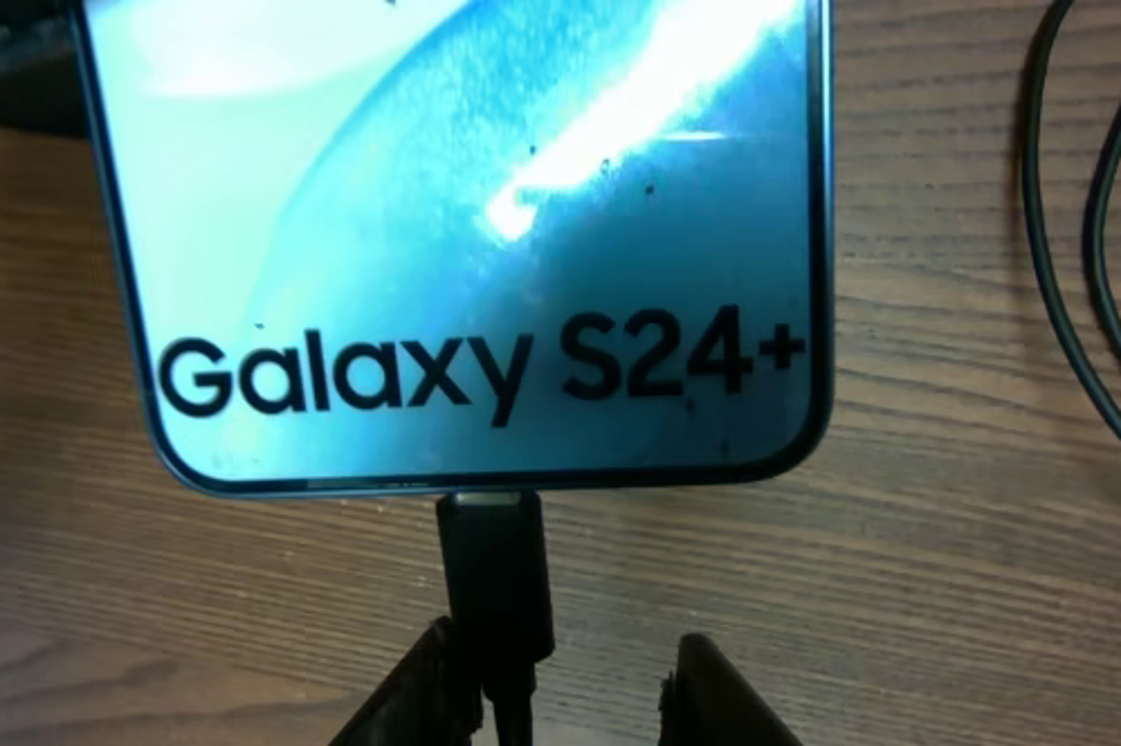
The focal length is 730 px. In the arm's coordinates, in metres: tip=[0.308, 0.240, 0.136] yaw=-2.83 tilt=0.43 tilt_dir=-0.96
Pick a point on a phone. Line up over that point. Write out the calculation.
Phone: pixel (472, 225)
Spot straight below the gripper: (647, 500)
Gap right in the image ≈ -0.007 m
Gap up in the image ≈ 0.052 m
Image right, in the arm's axes = (cos(yaw), sin(yaw)) = (cos(-2.83), sin(-2.83)) = (-0.952, -0.307)
Image up, in the arm's axes = (-sin(yaw), cos(yaw)) = (0.307, -0.952)
Move = gap right · image right + gap up · image up = -0.007 · (-0.952, -0.307) + 0.052 · (0.307, -0.952) = (0.023, -0.047) m
Goal = tip + move = (0.308, 0.240) + (0.023, -0.047) = (0.331, 0.193) m
Length of the move = √(0.023² + (-0.047)²) = 0.052 m
Lined up to begin with (within 0.02 m)? 0.052 ≥ 0.02, so no
